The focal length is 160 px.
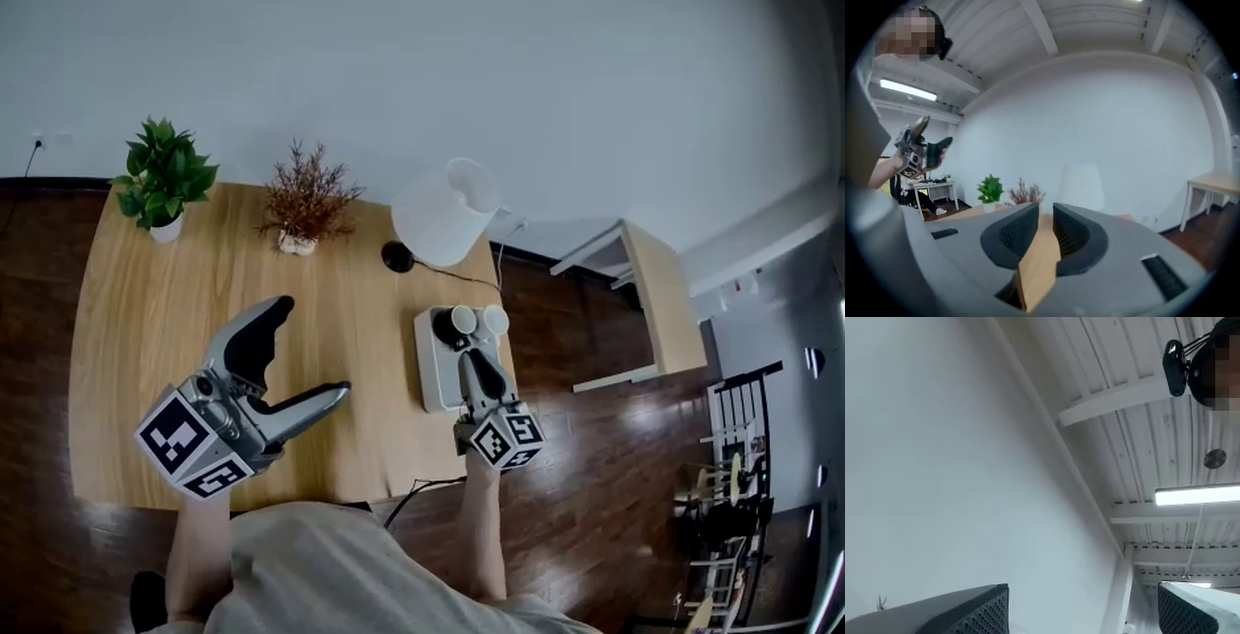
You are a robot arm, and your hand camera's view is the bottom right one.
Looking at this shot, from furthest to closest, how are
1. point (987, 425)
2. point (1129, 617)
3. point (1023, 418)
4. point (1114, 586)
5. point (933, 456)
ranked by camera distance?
point (1129, 617)
point (1114, 586)
point (1023, 418)
point (987, 425)
point (933, 456)

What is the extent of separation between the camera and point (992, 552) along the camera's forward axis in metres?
1.065

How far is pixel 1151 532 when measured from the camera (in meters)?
2.400

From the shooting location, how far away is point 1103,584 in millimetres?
2117

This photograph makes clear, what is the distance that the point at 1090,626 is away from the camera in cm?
164.5

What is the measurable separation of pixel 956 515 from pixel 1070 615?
1644mm

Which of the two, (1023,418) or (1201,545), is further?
(1201,545)

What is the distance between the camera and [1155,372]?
44.41 inches

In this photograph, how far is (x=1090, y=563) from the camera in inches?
75.79

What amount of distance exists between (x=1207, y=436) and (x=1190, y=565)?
2504 mm

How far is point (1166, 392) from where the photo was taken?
38.57 inches

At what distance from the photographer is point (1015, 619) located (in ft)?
3.326

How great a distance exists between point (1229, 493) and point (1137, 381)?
127.7 centimetres

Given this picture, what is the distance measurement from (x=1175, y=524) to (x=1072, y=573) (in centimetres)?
191.7

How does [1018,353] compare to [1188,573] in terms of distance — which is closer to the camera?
[1018,353]

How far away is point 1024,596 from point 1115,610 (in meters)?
2.013

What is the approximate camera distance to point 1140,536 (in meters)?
2.605

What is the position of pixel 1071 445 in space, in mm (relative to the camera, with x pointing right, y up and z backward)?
(307, 327, -1755)

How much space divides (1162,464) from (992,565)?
6.623 ft

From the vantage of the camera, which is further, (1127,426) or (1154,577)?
(1154,577)

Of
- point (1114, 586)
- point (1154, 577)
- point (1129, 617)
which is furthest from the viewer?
point (1154, 577)

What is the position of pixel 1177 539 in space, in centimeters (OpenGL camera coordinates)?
(248.4, -115.1, -218.8)

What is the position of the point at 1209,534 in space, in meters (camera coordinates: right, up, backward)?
(2.771, -0.921, -1.715)
